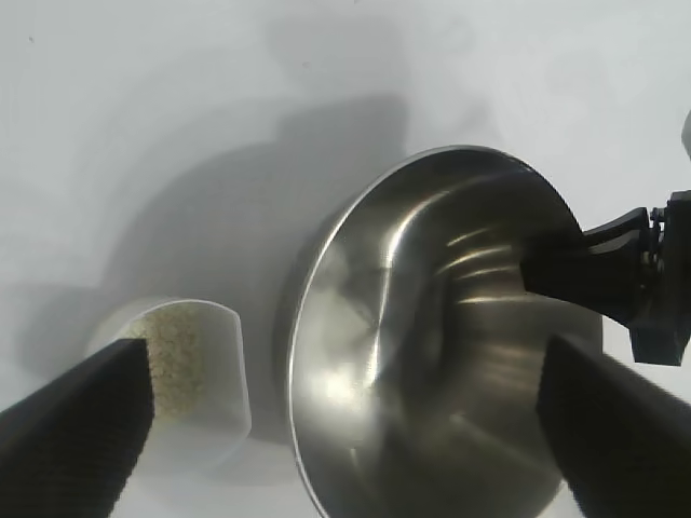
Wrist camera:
* **dist point [523, 385] to point [122, 260] (cm):** 24.1
* **nearest pick (point [342, 385], point [654, 147]):** point [342, 385]
* **point [167, 176] / point [46, 237] distance (cm):** 6.8
* **nearer item, point [523, 385] vs point [46, 237]:** point [46, 237]
